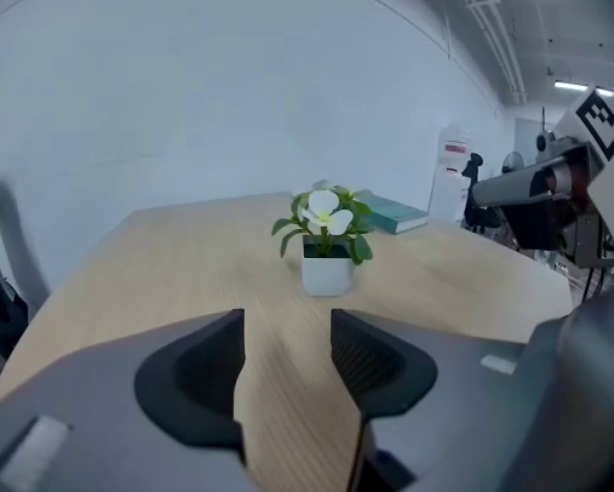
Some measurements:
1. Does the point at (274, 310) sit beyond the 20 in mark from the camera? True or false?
false
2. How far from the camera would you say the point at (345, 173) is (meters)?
Looks like 1.002 m.
